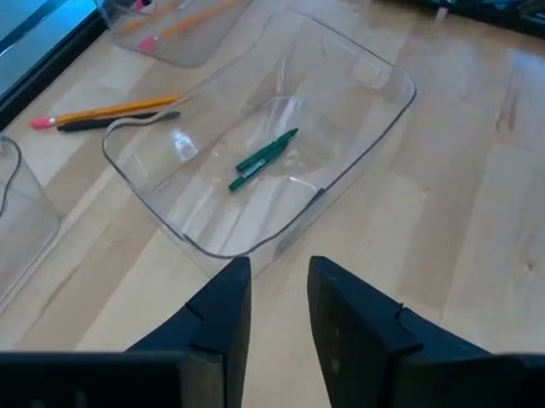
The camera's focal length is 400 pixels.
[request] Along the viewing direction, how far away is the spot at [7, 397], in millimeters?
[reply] 34
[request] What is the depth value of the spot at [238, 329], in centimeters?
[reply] 7.7
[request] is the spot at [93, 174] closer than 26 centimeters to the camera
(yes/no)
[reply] no
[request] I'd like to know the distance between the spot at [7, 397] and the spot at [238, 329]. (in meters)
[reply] 0.047
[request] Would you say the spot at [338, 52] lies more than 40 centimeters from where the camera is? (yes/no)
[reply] yes
